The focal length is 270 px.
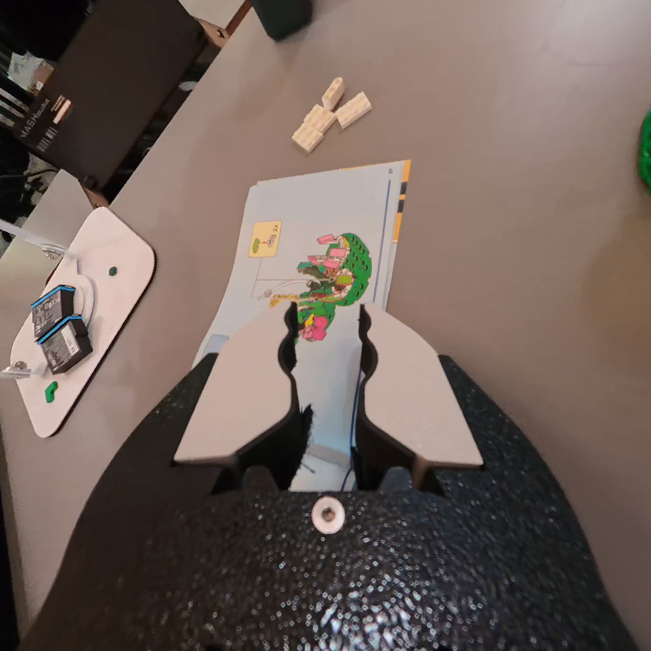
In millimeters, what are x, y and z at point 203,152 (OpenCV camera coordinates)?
(-121, -171, 271)

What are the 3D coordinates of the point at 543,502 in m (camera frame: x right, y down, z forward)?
(0.044, 0.036, 0.055)

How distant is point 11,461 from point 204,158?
38.3cm

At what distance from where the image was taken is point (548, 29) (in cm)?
15.8

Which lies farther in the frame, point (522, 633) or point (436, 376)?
point (436, 376)

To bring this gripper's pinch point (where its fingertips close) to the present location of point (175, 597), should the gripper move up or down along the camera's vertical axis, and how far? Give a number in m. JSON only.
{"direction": "down", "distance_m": 0.050}

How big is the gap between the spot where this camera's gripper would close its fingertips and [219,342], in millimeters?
94

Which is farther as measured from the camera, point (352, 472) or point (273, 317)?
point (352, 472)

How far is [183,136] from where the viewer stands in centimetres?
29.0

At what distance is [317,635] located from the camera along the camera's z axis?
0.04m

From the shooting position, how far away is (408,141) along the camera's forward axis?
18.1 cm

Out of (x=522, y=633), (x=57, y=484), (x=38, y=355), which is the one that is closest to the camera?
(x=522, y=633)

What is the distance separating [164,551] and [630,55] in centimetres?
26.9

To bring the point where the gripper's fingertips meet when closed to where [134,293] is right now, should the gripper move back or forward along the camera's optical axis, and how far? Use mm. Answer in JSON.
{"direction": "forward", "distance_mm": 119}

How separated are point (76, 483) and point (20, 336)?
0.22 meters

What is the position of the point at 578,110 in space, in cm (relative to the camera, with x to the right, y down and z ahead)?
(13.3, -11.3, 14.4)

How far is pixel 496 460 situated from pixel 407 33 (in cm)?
28.1

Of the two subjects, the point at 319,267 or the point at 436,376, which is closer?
the point at 436,376

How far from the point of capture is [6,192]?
1332 millimetres

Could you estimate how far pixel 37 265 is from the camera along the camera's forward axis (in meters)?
0.37

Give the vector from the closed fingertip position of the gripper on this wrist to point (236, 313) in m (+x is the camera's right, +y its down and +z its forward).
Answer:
(-0.067, 0.000, 0.060)

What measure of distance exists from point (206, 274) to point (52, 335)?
0.18 meters

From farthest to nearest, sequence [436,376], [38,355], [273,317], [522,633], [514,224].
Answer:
[38,355]
[514,224]
[273,317]
[436,376]
[522,633]

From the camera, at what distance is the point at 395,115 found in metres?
0.19

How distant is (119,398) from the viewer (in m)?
0.25

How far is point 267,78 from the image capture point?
25.4cm

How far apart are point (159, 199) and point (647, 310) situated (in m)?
0.38
